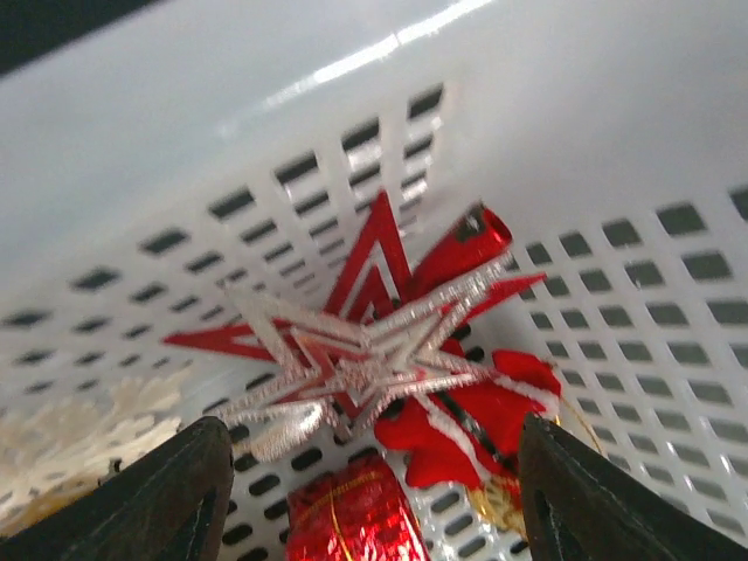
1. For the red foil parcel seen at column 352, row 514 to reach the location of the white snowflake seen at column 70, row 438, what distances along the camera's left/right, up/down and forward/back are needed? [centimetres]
7 centimetres to the left, then 3 centimetres up, then 2 centimetres back
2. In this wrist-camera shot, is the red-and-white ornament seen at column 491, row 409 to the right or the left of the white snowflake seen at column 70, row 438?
right
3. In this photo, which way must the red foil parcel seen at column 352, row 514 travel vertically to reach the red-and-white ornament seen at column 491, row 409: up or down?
up
